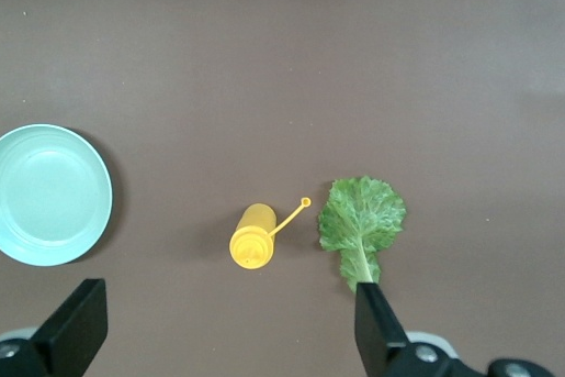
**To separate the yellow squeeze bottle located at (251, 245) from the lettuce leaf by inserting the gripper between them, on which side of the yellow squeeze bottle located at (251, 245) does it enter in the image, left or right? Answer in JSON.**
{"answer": "right"}

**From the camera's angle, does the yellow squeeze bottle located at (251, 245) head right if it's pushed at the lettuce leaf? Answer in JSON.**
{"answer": "yes"}

